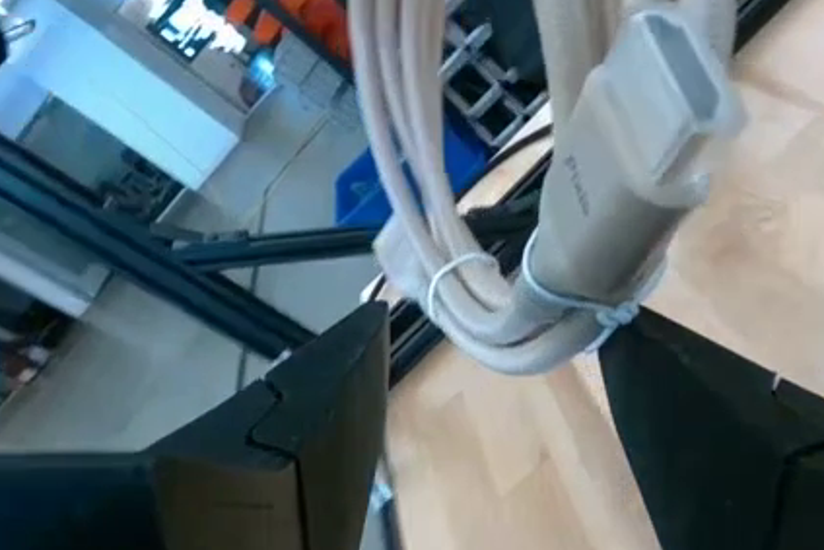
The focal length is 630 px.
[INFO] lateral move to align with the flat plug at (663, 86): 0.015 meters right
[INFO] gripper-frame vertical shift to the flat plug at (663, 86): 0.045 meters up
